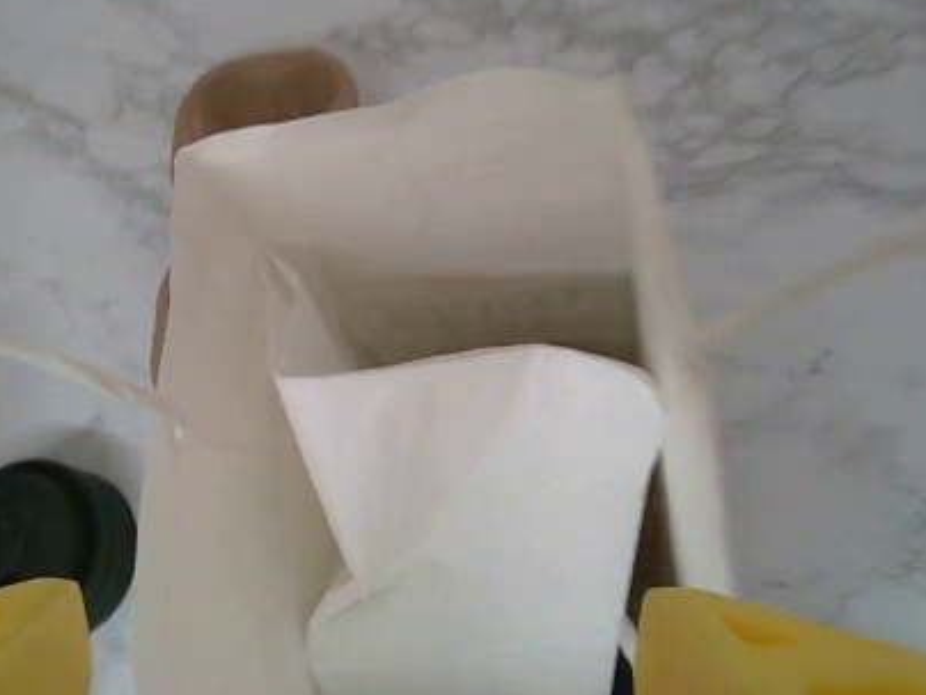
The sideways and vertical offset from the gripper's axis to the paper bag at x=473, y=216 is 3.2 cm to the right and 2.3 cm down.
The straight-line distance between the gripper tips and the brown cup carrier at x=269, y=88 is 44.7 cm.
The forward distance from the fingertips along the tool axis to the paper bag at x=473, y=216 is 18.2 cm.
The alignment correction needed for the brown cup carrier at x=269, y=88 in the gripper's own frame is 5.5 cm to the left and 4.3 cm down.
